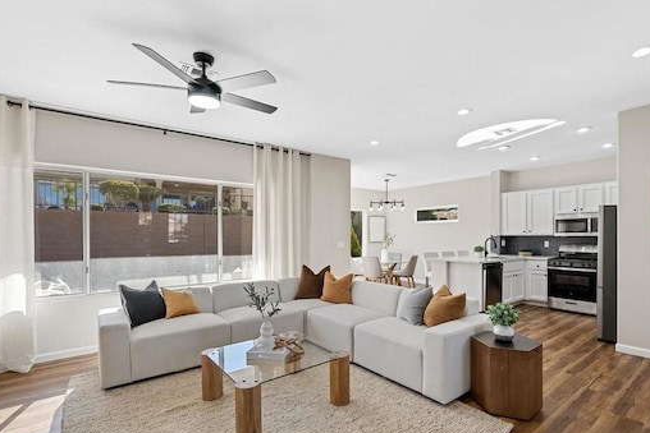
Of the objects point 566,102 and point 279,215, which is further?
point 279,215

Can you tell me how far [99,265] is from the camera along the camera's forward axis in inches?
170

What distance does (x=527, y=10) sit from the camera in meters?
2.01

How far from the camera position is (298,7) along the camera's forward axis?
2115mm

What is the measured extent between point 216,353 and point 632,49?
13.0ft

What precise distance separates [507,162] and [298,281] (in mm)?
4531

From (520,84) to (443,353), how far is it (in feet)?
8.17

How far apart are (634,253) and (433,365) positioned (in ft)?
9.07

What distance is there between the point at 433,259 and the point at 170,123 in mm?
4555

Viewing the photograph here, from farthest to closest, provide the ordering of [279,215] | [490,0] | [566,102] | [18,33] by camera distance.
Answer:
[279,215] → [566,102] → [18,33] → [490,0]

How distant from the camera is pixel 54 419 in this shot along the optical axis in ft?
8.57

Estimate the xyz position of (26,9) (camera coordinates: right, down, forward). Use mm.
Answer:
(-1806, -1259, 2292)

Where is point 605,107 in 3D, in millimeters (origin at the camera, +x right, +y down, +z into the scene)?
(3058, -1178, 3410)

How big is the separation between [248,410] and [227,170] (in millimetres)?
3736

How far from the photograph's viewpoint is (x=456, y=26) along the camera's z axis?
7.21 feet

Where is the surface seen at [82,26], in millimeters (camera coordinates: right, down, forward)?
(-1585, -1254, 2441)

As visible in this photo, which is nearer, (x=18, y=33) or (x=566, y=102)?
(x=18, y=33)

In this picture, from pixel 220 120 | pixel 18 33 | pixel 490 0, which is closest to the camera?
pixel 490 0

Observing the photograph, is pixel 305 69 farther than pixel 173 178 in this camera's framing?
No

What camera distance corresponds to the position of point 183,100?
3.70 m

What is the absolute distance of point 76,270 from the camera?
4.18 metres

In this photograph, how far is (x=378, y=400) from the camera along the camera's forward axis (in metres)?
2.58

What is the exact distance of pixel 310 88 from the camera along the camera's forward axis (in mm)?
3267
